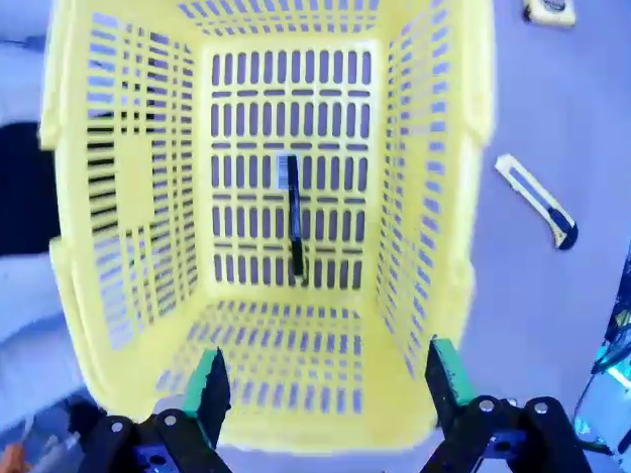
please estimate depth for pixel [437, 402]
approx. 117 millimeters
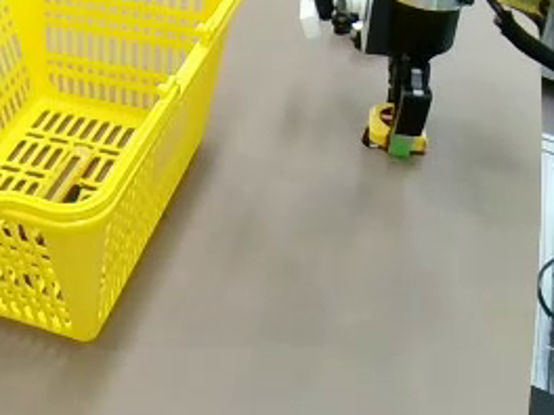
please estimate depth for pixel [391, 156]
approx. 785 millimeters
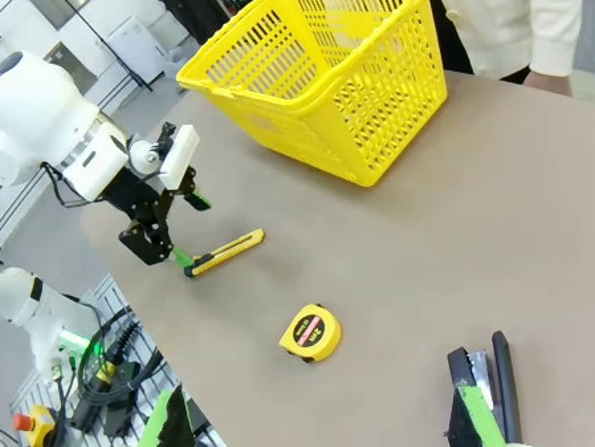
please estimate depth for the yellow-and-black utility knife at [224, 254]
approx. 693 millimeters
